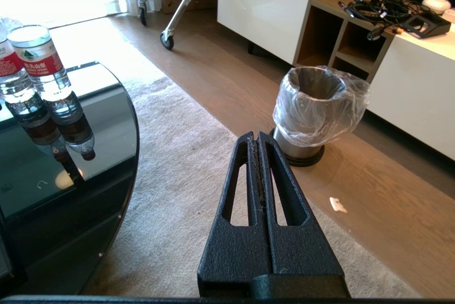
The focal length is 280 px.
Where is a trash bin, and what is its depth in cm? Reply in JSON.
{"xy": [317, 105], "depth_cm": 84.2}
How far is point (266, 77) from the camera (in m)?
1.473
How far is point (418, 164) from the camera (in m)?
1.109
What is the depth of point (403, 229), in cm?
91.2
